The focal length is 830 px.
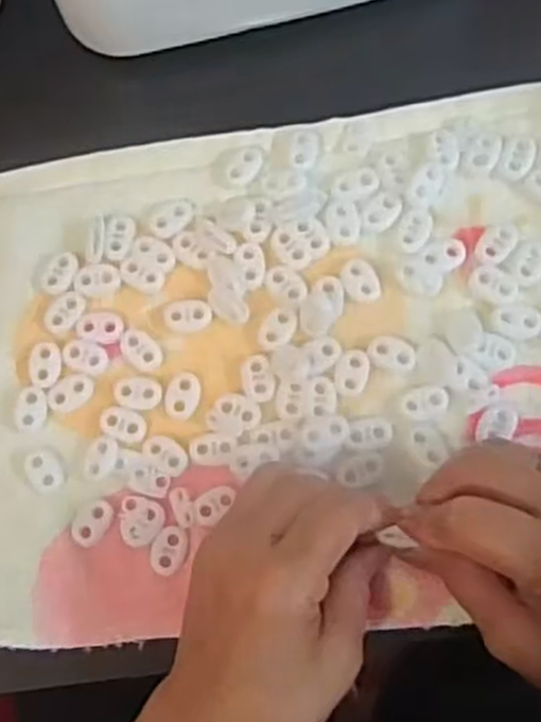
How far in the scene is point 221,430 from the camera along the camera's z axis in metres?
0.378

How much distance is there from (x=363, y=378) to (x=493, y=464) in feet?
0.226

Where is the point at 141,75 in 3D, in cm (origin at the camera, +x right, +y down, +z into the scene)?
(-7.6, -16.1, 49.3)

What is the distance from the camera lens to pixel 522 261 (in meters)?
0.399

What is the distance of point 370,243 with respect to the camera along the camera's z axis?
401 mm

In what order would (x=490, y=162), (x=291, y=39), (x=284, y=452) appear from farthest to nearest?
(x=291, y=39) > (x=490, y=162) > (x=284, y=452)

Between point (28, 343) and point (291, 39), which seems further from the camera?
point (291, 39)

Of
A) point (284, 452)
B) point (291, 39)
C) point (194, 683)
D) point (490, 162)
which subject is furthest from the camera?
point (291, 39)

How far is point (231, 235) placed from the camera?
401mm

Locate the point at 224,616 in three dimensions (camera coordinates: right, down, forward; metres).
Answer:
(-0.017, 0.095, 0.300)

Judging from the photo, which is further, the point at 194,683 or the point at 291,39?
the point at 291,39

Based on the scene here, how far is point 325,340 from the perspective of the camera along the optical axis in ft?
1.278

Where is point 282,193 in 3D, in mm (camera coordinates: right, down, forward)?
(4, -77, 407)

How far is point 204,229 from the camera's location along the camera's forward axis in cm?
40.3

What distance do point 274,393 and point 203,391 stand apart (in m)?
0.033

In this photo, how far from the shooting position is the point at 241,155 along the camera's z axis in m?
0.414

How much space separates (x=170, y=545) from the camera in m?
0.363

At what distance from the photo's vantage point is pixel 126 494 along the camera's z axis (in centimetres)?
37.1

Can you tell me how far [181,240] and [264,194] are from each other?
4.5 cm

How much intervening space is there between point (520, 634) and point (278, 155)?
242 millimetres

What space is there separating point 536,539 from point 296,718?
10.8 cm

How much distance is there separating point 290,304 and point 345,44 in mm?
197
